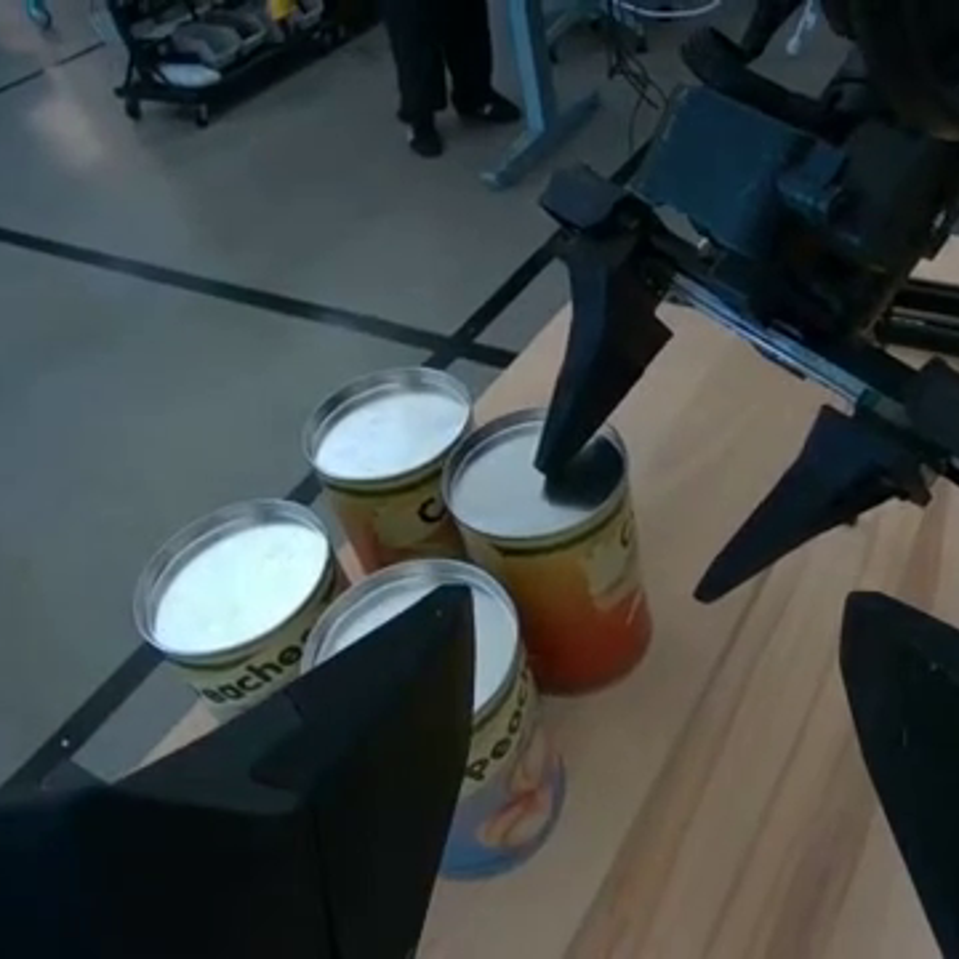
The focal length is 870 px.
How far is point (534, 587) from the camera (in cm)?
30.6
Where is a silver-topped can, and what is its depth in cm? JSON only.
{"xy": [238, 584], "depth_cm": 29.2}
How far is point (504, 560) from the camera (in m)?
0.298
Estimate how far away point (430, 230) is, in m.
2.719
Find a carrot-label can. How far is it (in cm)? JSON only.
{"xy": [382, 435], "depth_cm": 33.7}
